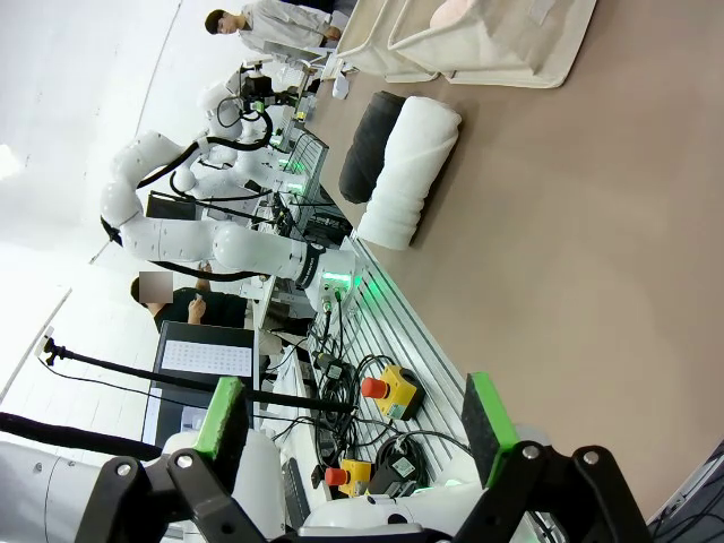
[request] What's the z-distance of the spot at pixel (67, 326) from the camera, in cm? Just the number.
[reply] 347.3
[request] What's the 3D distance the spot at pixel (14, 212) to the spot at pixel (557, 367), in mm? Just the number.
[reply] 6195
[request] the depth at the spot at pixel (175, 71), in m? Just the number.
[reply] 3.896
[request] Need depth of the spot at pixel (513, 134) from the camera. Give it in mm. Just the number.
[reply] 429
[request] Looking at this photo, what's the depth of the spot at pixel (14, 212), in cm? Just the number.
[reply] 400.4
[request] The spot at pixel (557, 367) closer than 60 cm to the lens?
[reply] Yes
